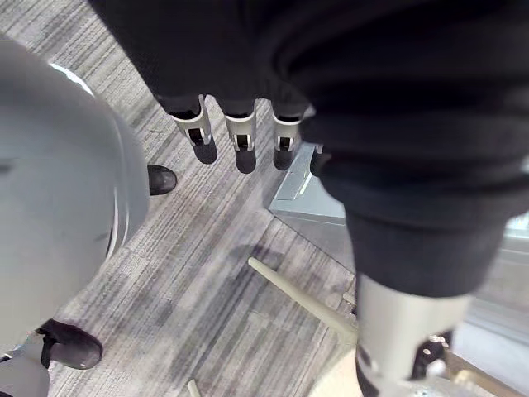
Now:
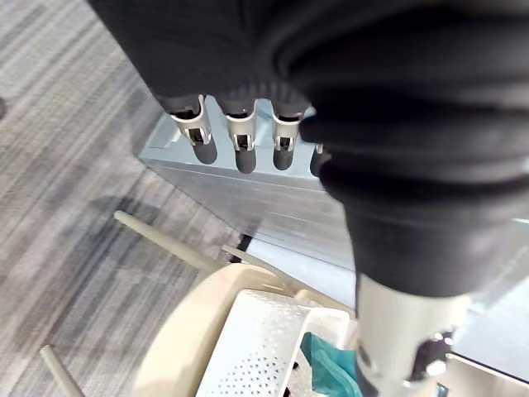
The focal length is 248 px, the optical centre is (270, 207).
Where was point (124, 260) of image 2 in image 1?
[254, 304]
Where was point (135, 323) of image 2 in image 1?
[261, 369]
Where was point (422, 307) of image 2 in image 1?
on the gripper
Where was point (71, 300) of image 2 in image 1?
[213, 339]
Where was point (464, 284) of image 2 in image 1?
on the gripper
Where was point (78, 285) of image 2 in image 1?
[218, 326]
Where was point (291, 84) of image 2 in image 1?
on the gripper
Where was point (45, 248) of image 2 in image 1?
[197, 290]
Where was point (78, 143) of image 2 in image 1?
[224, 201]
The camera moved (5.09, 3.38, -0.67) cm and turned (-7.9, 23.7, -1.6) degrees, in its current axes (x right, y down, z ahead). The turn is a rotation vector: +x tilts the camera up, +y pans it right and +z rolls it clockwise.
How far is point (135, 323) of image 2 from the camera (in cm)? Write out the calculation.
Match in image 1: (261, 369)
Lens distortion: small
Corrected for the turn = (261, 369) rotated by (7.9, -23.7, 1.6) degrees = (151, 336)
Shift in x = 151 - 135 = 16 px
Pixels from centre = 151 - 270 = -119 px
Depth = (focal length * move right - pixels from centre * move ahead) / shift = (248 * 5.09 - (-119) * (-0.67)) / 16 = (1262.32 - 79.73) / 16 = 1182.59 / 16 = 73.9 cm
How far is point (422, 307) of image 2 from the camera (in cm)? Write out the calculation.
Match in image 1: it moves with the camera, so can't triangulate
Estimated depth ≈ 6.7 cm
